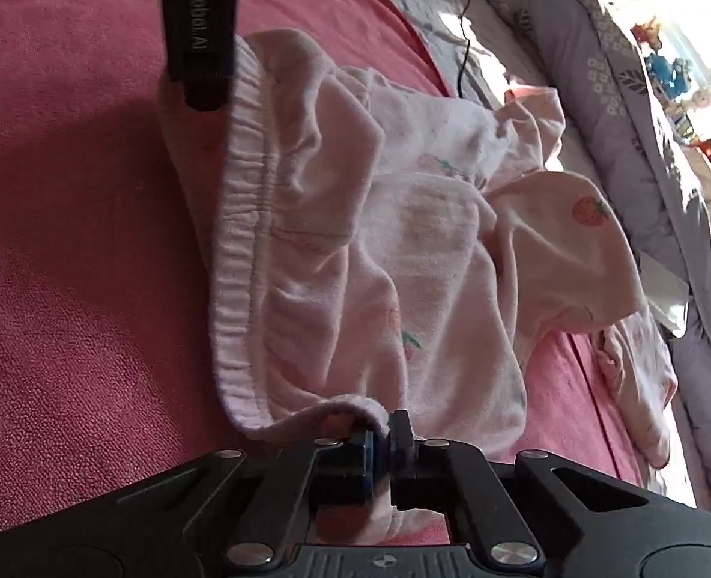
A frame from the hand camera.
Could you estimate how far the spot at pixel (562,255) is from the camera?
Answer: The depth is 30.9 cm.
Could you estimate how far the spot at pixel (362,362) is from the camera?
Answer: The depth is 15.6 cm.
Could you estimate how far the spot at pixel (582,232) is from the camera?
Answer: The depth is 32.1 cm.
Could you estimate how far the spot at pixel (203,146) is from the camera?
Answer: The depth is 15.3 cm.
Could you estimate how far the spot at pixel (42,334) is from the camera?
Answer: The depth is 12.3 cm.
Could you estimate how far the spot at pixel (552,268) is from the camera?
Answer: The depth is 30.7 cm.
